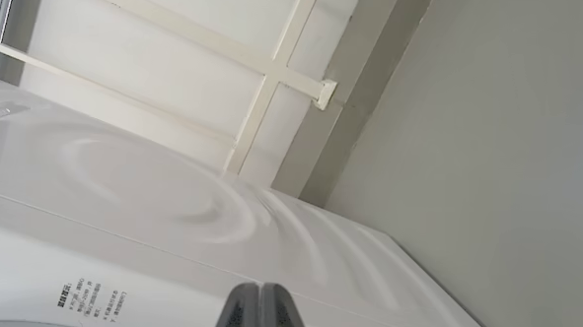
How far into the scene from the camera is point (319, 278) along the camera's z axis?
0.469 m

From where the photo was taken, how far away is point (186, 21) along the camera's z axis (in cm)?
103.9

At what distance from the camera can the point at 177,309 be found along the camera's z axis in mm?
344

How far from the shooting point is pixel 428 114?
87.9 cm

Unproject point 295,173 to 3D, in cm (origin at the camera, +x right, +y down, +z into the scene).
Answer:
(0.8, 2.6, 112.7)

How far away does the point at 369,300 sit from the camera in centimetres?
47.5

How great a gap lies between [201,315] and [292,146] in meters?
0.864

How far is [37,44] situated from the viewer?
1008mm

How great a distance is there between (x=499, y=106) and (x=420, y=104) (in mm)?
203

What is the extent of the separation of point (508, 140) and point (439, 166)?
0.129 meters

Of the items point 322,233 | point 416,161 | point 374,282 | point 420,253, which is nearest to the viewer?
point 374,282

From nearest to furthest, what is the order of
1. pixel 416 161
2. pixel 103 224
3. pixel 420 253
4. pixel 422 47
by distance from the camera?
pixel 103 224 → pixel 420 253 → pixel 416 161 → pixel 422 47

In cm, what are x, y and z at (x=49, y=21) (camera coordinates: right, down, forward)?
(-50.2, -29.7, 100.3)

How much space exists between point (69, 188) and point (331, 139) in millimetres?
723

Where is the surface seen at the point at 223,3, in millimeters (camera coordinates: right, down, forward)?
(-148, -342, 1079)

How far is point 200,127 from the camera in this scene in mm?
1130

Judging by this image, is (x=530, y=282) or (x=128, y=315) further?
(x=530, y=282)

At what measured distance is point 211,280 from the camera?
1.208ft

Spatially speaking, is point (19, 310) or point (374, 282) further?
point (374, 282)

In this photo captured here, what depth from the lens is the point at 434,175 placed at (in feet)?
2.608

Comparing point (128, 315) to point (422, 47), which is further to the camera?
point (422, 47)

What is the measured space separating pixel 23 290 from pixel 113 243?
0.070 m

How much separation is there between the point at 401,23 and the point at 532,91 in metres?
0.408
